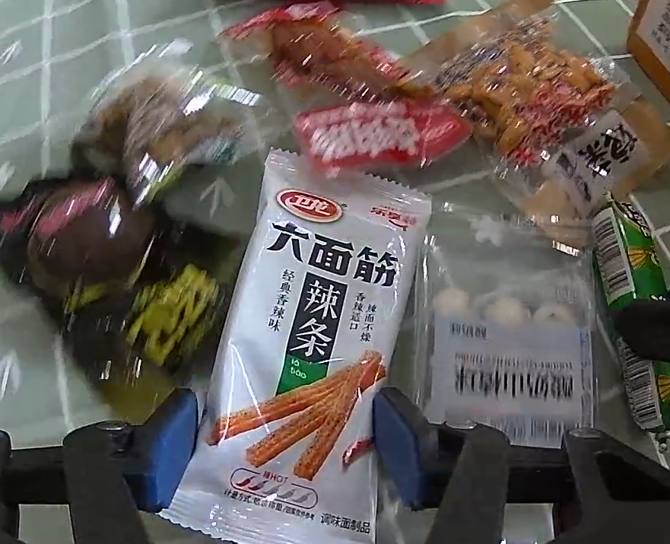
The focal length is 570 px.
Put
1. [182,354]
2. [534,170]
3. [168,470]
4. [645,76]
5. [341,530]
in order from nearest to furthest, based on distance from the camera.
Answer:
[168,470] → [341,530] → [182,354] → [534,170] → [645,76]

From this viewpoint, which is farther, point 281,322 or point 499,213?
point 499,213

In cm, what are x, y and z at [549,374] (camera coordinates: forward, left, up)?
(16.3, -6.6, -3.1)

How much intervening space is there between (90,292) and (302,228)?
0.074m

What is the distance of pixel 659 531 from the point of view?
0.202 feet

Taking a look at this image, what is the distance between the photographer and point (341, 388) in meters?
0.152

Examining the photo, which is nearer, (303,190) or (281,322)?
(281,322)

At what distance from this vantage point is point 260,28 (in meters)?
0.258

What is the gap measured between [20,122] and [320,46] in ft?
0.493

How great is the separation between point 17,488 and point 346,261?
11.3 centimetres

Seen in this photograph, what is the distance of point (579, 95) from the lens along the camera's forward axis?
211 millimetres

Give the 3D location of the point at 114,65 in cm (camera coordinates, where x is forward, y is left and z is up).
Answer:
(25.8, 11.0, 10.4)

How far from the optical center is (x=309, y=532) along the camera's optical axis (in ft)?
0.447

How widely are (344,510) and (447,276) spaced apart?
94 millimetres

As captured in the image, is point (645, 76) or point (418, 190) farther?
point (645, 76)

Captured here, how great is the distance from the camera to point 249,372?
15.1cm

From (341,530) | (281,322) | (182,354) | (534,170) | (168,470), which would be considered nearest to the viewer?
(168,470)

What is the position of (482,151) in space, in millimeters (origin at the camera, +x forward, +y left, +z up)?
(221, -60, 49)

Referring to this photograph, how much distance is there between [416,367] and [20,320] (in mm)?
147

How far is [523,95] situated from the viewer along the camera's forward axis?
215 mm

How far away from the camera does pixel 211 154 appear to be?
0.198m

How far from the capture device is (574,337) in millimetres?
168

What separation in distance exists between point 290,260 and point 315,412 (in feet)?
0.149
